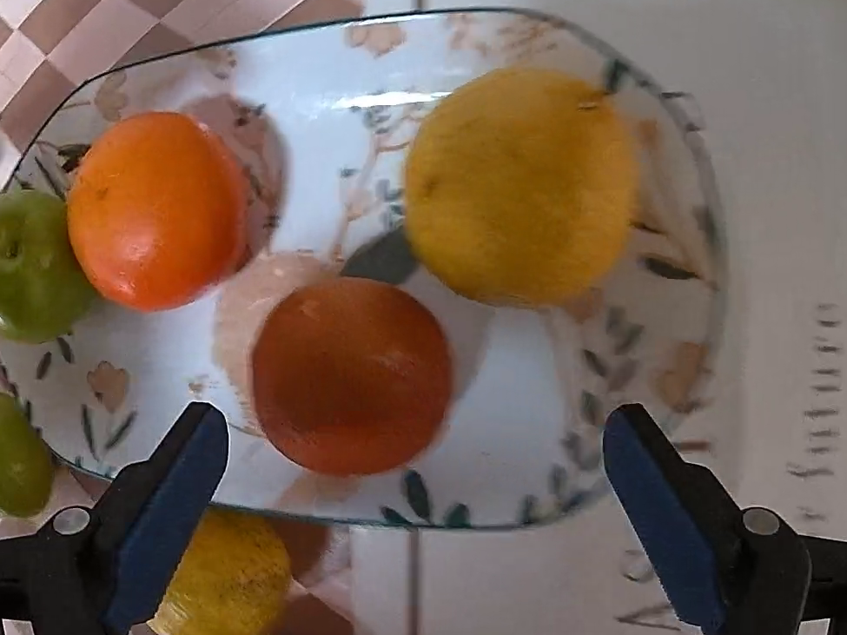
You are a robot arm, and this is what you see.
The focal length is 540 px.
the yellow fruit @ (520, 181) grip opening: 54 mm.
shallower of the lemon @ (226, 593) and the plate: The lemon.
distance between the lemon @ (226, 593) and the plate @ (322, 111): 162 mm.
